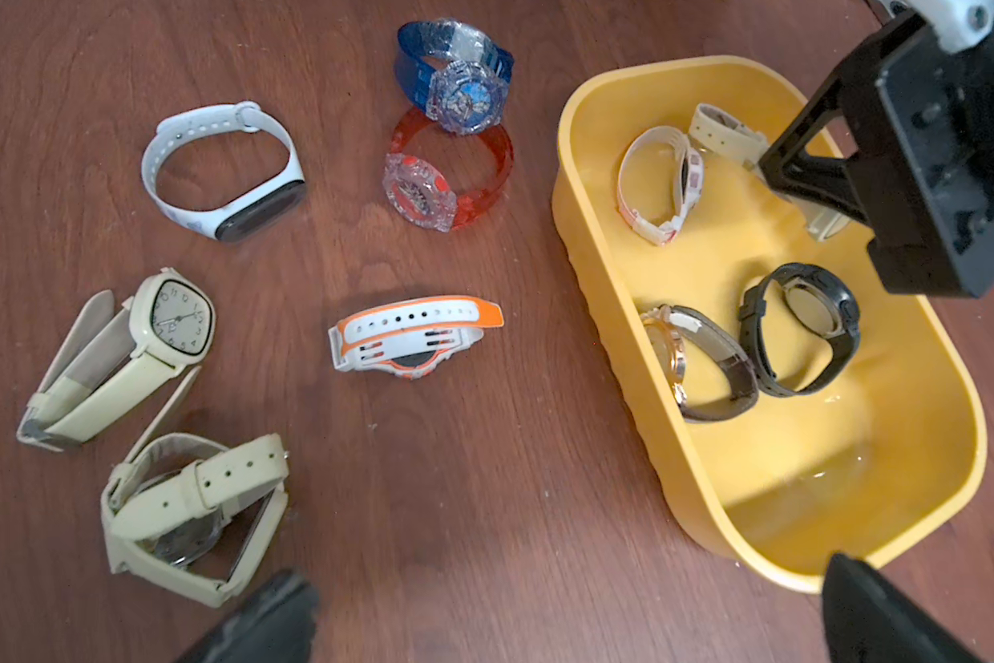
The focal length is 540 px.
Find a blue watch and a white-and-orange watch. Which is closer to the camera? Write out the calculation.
Blue watch: pixel (461, 95), depth ~ 27.6 cm
White-and-orange watch: pixel (402, 339), depth ~ 23.3 cm
Depths: 23.3 < 27.6
Closer: white-and-orange watch
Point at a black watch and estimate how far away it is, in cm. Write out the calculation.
Position in the image: (819, 299)
Opposite edges: (740, 329), (858, 329)
Size in the image = 858 - 740 = 118 px
Actual size ~ 6.4 cm
Distance = focal length * actual size / size in the image = 540 * 6.4 / 118 = 29.3 cm
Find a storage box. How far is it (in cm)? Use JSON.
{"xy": [840, 470], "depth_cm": 29.2}
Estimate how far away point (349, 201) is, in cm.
27.8
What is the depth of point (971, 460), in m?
0.249
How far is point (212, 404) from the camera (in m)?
0.230
